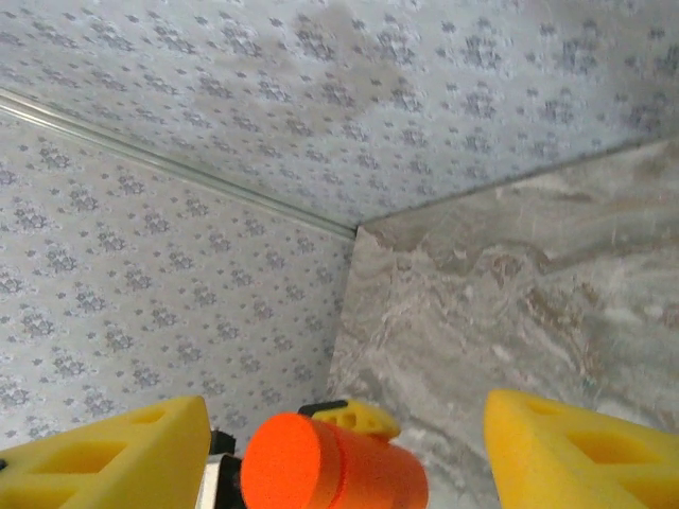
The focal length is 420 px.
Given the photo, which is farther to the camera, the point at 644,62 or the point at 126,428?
the point at 644,62

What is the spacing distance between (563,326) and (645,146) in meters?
0.228

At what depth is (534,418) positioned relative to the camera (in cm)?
7.4

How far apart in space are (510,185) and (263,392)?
64.6cm

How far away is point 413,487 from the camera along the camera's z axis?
0.249 metres

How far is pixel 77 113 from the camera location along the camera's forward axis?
72.9 centimetres

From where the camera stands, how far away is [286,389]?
92.4cm

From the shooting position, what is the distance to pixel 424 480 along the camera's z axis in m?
0.261

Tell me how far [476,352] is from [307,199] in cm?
50.2

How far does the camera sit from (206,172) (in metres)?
0.861

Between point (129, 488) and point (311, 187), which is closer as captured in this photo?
point (129, 488)

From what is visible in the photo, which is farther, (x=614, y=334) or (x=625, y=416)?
(x=614, y=334)

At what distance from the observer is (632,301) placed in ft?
1.438

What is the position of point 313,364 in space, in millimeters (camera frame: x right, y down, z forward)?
(-64, 254, 963)

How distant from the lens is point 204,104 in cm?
61.4

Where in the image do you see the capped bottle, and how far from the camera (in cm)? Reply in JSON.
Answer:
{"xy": [329, 467], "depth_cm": 19.8}

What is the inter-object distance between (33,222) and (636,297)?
0.905m

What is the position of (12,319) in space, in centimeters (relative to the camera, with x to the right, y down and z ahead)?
(-55.3, 10.9, 68.9)
